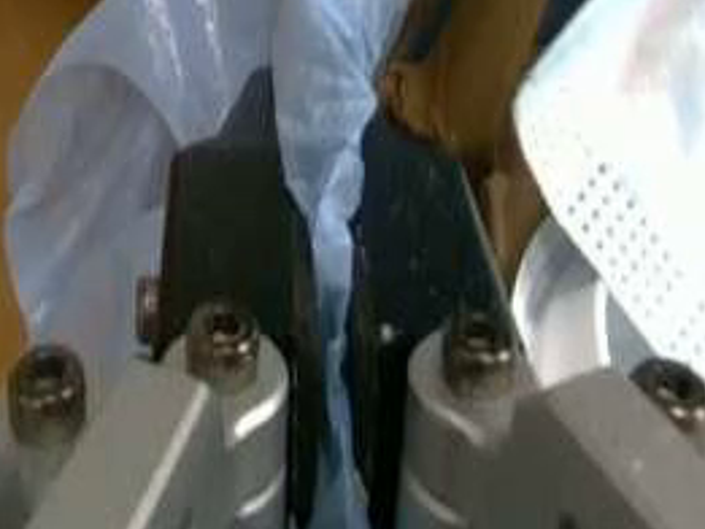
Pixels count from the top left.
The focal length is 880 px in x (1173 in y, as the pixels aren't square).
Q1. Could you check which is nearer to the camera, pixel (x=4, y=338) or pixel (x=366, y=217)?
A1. The nearer one is pixel (x=366, y=217).

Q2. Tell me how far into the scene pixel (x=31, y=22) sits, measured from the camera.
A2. 101.1cm or so.

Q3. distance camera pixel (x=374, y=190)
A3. The depth is 11.0cm.

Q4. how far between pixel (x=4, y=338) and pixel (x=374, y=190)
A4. Around 86.4cm, point to point.

